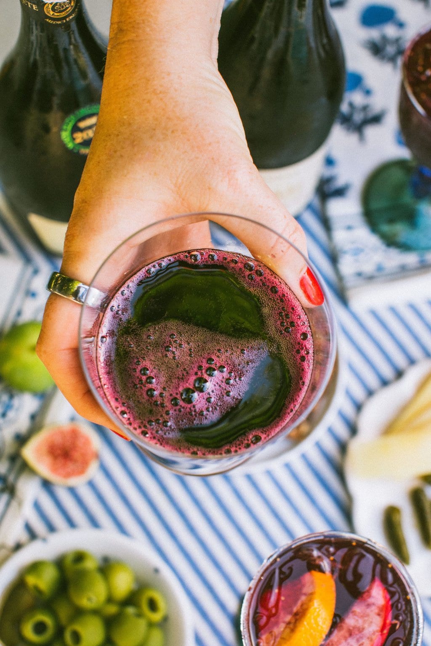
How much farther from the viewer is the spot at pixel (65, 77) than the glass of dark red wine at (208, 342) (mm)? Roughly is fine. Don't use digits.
fifty-three millimetres
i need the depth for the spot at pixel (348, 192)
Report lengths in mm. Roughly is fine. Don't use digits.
four hundred seventy-four millimetres
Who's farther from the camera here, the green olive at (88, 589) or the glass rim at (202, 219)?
the green olive
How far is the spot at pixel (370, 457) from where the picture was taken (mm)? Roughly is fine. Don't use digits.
four hundred twenty-nine millimetres
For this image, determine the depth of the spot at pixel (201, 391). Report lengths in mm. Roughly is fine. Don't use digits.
three hundred thirty millimetres
